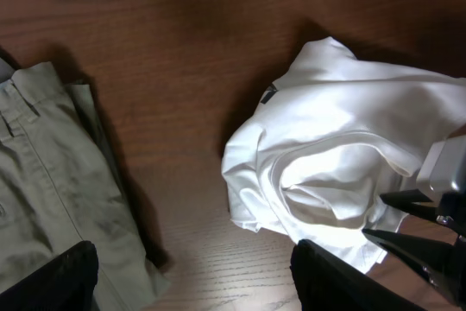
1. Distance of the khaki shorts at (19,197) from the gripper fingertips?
about 24.3 cm
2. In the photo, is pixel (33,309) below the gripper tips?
yes
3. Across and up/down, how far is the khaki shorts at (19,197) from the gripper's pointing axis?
left: 17.0 cm, then down: 8.3 cm
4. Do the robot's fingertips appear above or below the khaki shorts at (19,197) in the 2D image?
below
